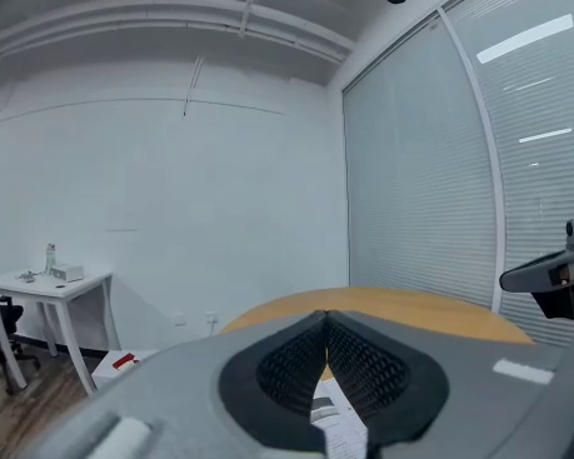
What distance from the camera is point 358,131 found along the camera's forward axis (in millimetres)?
1346

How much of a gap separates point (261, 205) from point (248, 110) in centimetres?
89.5

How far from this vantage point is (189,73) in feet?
4.560

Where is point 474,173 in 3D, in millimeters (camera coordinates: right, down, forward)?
(817, -248, 557)

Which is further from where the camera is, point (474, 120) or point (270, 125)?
point (270, 125)

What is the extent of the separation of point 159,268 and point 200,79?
5.436 ft

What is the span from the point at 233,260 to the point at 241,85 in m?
1.608

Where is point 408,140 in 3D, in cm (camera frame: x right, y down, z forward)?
(70.5, -53.6, 90.0)

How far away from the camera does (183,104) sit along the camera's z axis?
1.394 metres

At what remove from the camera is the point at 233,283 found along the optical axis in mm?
1539

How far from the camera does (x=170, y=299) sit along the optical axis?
1.393 meters

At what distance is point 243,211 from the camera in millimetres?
1563

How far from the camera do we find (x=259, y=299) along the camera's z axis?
1598 mm

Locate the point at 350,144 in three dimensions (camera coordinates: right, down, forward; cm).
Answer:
(52.4, -73.1, 144.5)

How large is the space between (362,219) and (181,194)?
1.405 metres

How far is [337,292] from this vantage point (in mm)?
974

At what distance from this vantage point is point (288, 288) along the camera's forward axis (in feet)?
5.461

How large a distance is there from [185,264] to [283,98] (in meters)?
1.751

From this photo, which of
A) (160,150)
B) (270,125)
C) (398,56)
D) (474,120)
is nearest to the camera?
(474,120)

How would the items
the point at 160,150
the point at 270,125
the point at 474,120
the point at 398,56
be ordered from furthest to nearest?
the point at 270,125, the point at 160,150, the point at 398,56, the point at 474,120

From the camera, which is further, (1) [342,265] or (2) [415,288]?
(1) [342,265]

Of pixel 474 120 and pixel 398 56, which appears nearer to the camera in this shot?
pixel 474 120

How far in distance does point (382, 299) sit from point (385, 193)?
0.691 m
